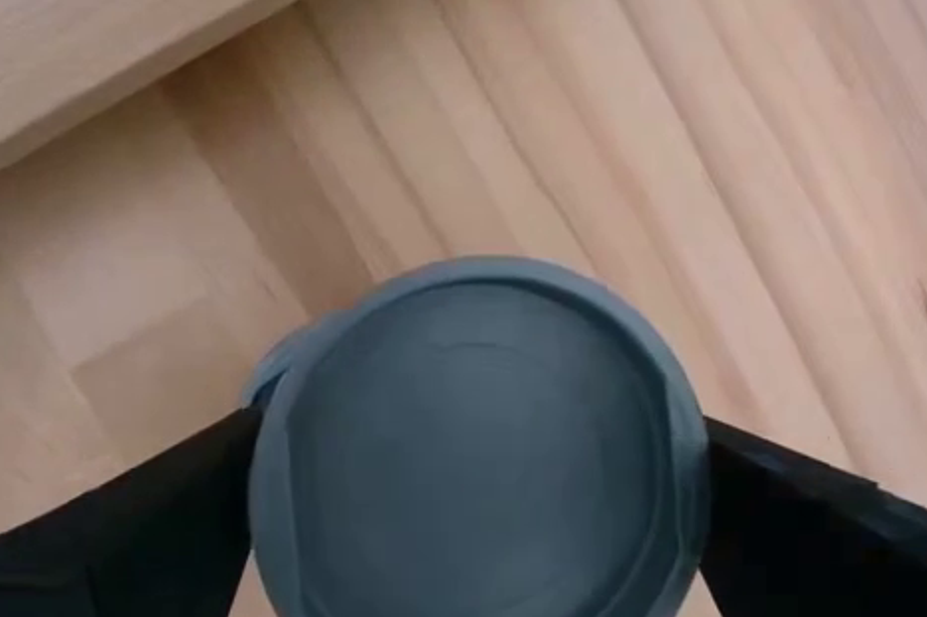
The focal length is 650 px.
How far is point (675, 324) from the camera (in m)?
0.215
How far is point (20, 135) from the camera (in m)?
0.151
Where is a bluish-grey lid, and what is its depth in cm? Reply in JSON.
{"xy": [481, 479], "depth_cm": 9.8}
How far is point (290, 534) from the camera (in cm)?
8.9
